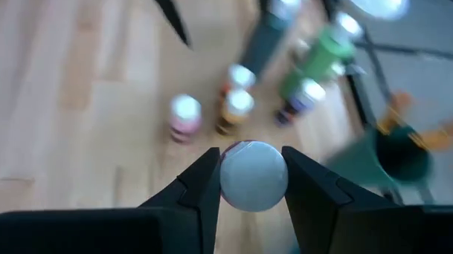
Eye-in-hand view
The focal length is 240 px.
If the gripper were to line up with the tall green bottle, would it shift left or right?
I'm going with right.
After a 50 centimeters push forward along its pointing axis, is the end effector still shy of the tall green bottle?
no
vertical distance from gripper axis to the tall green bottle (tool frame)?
Offset is 3.0 centimeters up.
